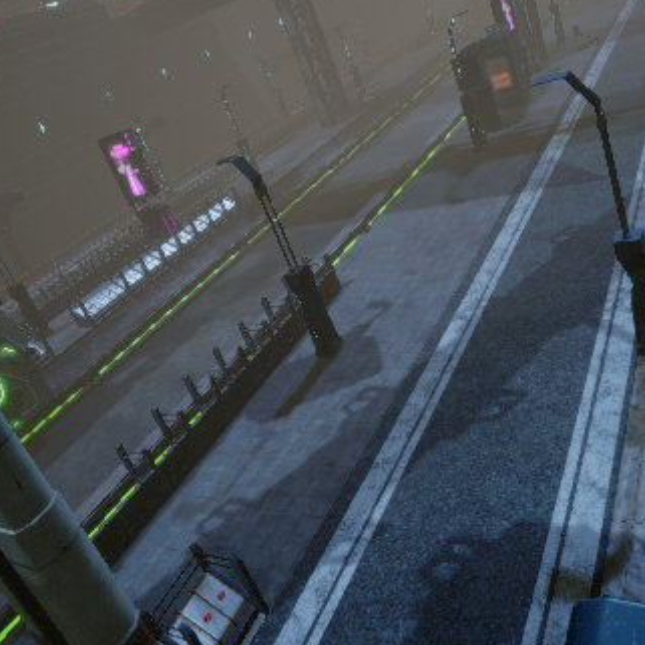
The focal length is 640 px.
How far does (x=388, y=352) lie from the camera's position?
633 inches

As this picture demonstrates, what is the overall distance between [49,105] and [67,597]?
125ft

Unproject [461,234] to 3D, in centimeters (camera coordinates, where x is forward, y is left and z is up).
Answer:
(2042, -438, 296)

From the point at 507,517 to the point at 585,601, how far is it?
24.0 feet

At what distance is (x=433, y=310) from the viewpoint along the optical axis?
1702 centimetres

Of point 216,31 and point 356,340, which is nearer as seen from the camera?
point 356,340

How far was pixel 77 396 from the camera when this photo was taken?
22669 mm

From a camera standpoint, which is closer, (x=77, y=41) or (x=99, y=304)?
(x=99, y=304)

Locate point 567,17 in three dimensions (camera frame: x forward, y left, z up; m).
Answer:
(46.68, -18.54, 23.41)

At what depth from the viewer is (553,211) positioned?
1938 centimetres

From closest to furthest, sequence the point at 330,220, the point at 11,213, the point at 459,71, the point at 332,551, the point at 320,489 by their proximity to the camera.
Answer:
the point at 332,551, the point at 320,489, the point at 459,71, the point at 330,220, the point at 11,213

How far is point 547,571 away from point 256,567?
16.0 feet

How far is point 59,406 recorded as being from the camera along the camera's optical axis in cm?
2238

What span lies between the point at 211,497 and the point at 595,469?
7446 mm

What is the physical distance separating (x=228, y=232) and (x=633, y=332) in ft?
71.6

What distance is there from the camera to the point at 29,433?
21.5m

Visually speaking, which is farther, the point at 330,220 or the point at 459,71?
the point at 330,220

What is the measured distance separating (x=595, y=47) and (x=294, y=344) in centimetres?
2879

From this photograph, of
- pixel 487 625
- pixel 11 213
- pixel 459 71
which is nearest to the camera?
pixel 487 625

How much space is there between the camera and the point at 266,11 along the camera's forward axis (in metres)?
57.7

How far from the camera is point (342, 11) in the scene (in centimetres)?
6886

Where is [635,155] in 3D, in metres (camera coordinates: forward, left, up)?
(20.69, -10.18, 5.57)

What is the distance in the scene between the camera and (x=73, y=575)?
913 centimetres
